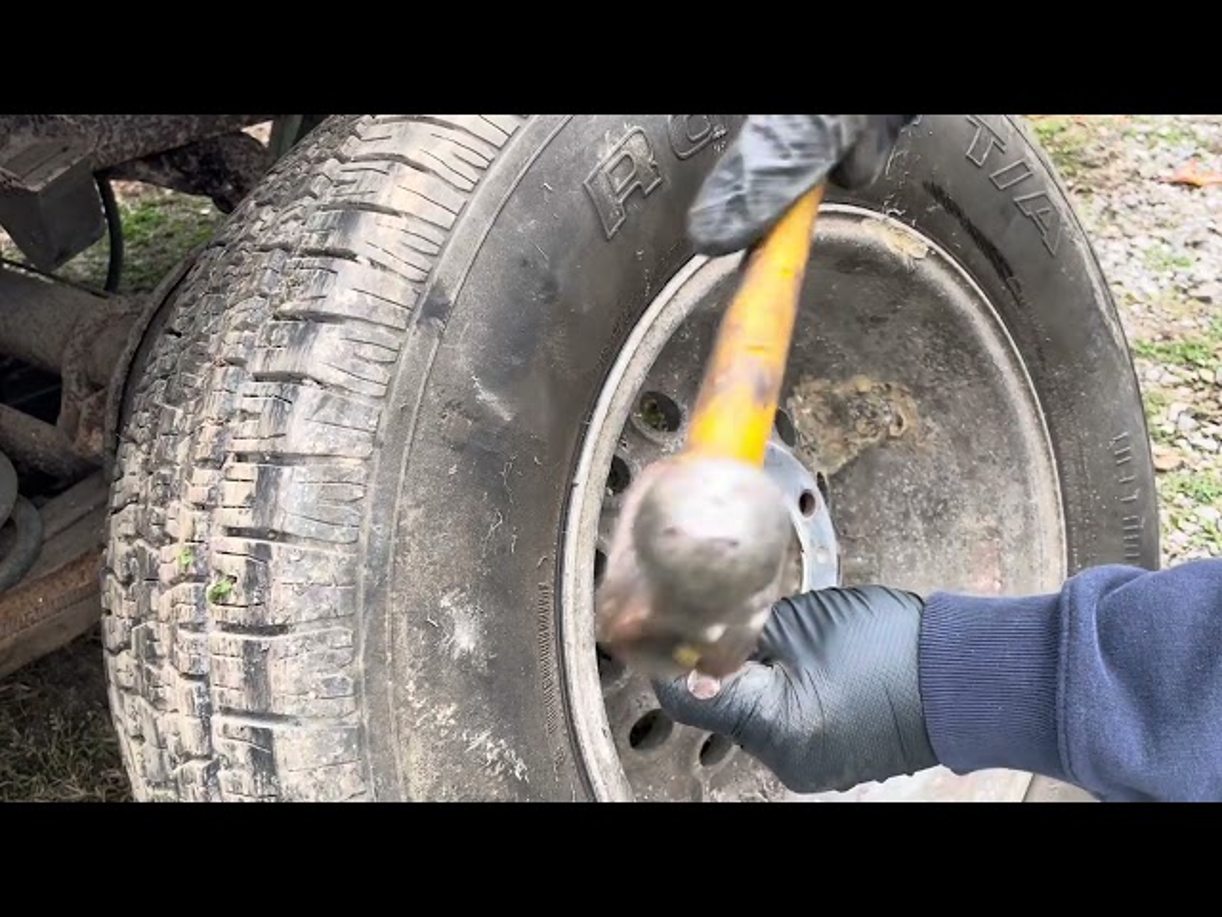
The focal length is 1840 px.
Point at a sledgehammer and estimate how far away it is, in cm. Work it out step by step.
Location: (715, 491)
Endpoints: (661, 675), (814, 190)
Size in the image = √((814 - 661)² + (675 - 190)²) = 509 px
Real size ≈ 22.6 cm
Distance from the camera = focal length × real size / size in the image = 1840 × 22.6 / 509 = 81.7 cm
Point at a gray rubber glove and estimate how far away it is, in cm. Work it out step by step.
Location: (823, 692)
Endpoints: (674, 719), (915, 665)
Size in the image = √((915 - 674)² + (719 - 665)²) = 247 px
Real size ≈ 15.4 cm
Distance from the camera = focal length × real size / size in the image = 1840 × 15.4 / 247 = 114.7 cm
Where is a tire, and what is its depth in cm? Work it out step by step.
Location: (463, 436)
Endpoints: (104, 597), (1058, 184)
Size in the image = √((1058 - 104)² + (597 - 184)²) = 1040 px
Real size ≈ 58.5 cm
Distance from the camera = focal length × real size / size in the image = 1840 × 58.5 / 1040 = 103.5 cm
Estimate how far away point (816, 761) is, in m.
1.16
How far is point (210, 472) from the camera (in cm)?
101.5
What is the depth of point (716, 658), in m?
0.84
